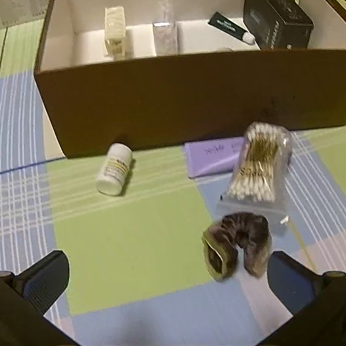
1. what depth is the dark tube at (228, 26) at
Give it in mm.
The depth is 481 mm.
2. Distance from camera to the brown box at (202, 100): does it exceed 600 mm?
No
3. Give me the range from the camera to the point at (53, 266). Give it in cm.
It's about 12.0 cm away.
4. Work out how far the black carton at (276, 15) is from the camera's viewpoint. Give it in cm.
It's about 39.1 cm away.
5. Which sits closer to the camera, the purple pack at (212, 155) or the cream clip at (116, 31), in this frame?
The purple pack is nearer.
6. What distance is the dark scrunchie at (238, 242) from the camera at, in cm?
Depth: 28.3 cm.
